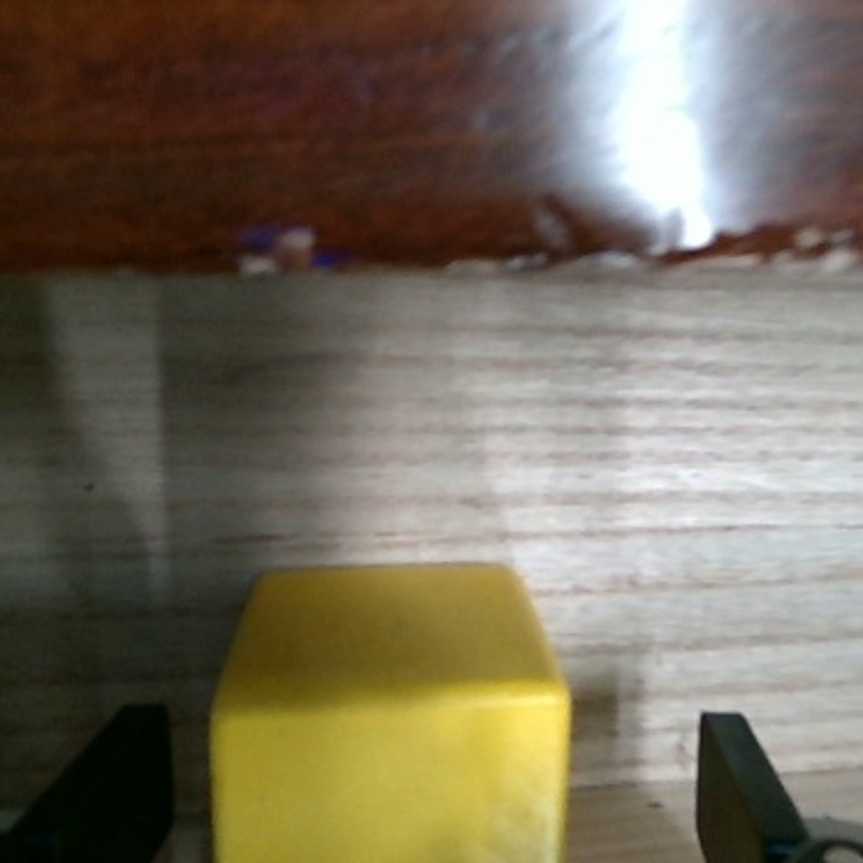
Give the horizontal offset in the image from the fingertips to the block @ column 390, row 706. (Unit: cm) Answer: 0.5 centimetres to the left.
